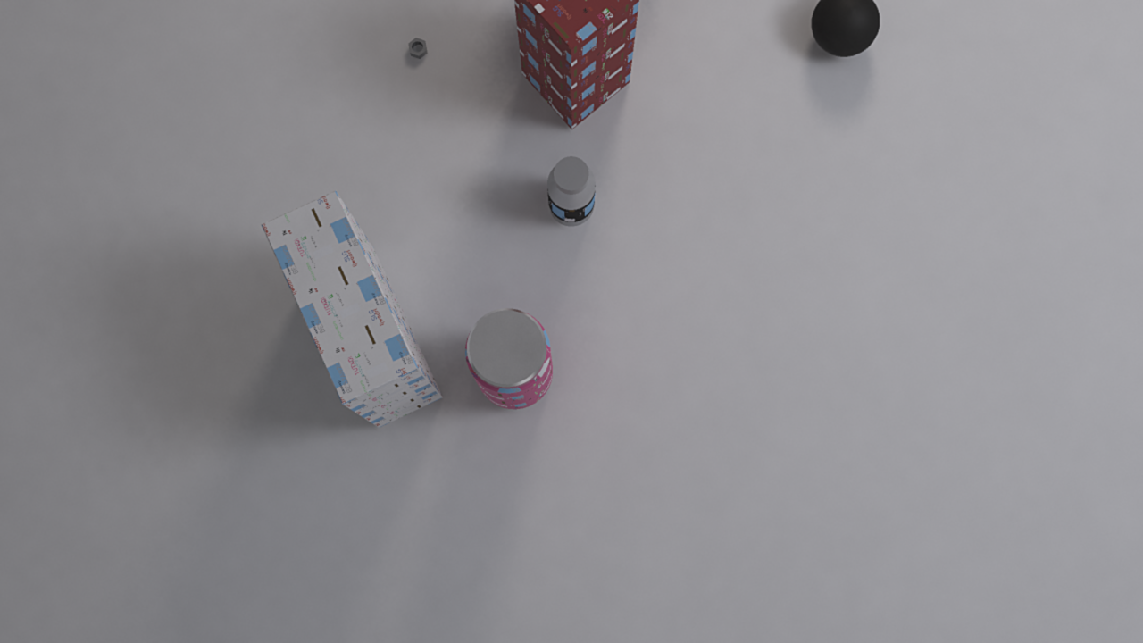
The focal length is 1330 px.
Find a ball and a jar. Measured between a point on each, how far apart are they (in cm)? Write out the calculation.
Ball: at (845, 26), depth ≈ 119.6 cm
Jar: at (510, 358), depth ≈ 105.4 cm
Difference across the image ≈ 41.7 cm
Depth difference = 119.6 - 105.4 = 14.2 cm
Distance = sqrt(difference across the image^2 + depth difference^2) = sqrt(41.7^2 + 14.2^2) = 44.1 cm
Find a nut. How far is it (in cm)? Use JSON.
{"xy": [413, 45], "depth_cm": 125.1}
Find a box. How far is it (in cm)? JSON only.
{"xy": [351, 311], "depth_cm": 101.3}
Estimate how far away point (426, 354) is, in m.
1.204
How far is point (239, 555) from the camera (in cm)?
117.4
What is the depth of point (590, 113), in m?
1.240
